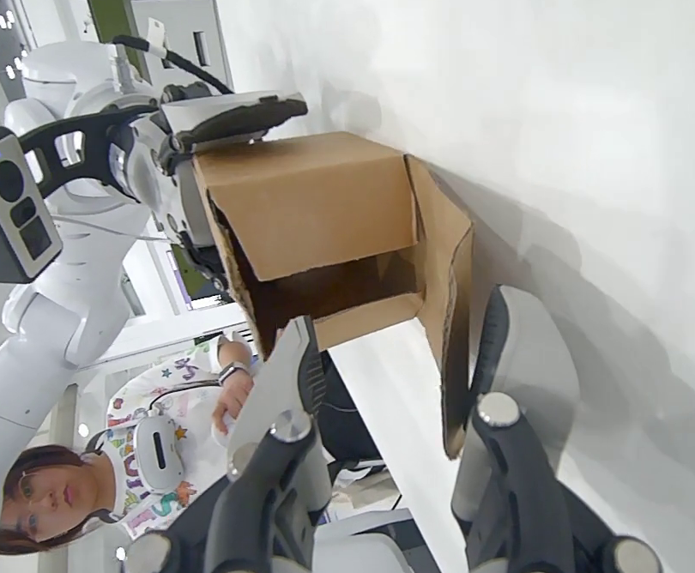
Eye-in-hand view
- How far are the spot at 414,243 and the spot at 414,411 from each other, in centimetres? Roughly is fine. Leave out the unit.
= 14
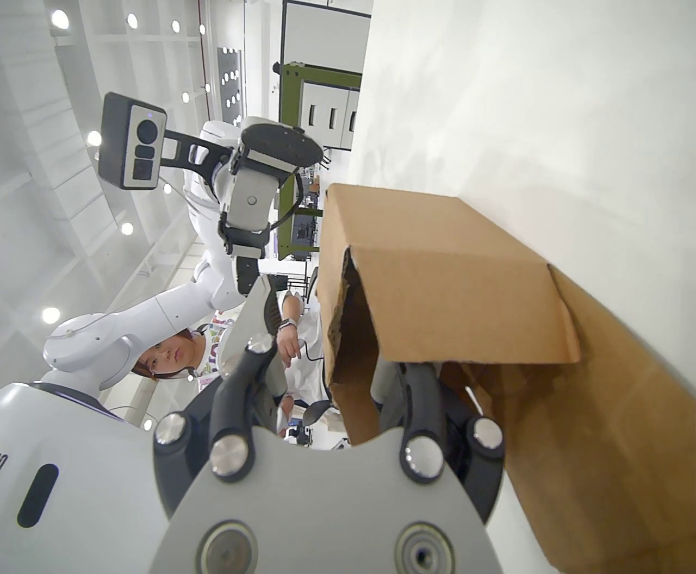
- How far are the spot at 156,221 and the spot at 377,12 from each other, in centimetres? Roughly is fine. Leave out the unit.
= 561
